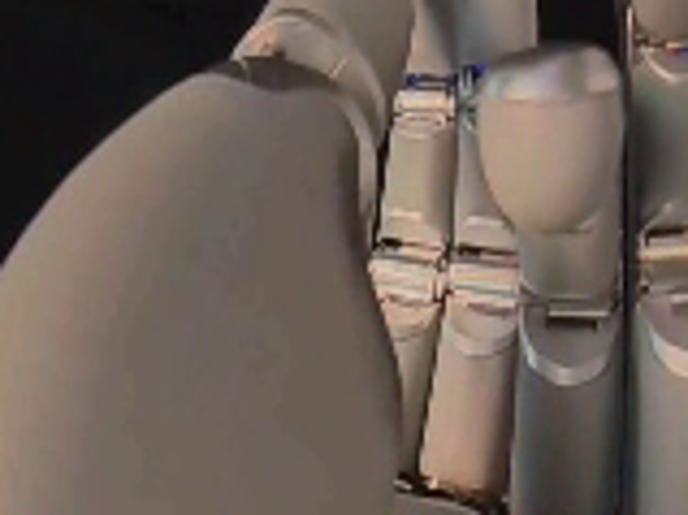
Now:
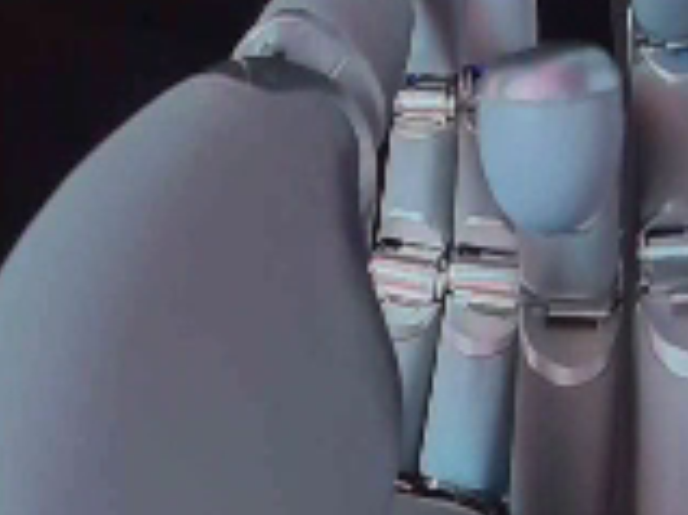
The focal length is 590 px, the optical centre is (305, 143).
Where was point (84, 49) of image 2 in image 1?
[87, 38]
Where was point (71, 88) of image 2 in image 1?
[74, 78]
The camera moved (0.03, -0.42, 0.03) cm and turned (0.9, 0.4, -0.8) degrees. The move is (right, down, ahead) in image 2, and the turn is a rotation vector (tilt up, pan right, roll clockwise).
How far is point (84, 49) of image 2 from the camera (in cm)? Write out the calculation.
Match in image 1: (87, 38)
Lens distortion: too large to triangulate
Estimated depth ≈ 83.9 cm
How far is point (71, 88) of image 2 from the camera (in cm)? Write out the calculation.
Match in image 1: (74, 78)
Lens distortion: too large to triangulate
Estimated depth ≈ 81.1 cm
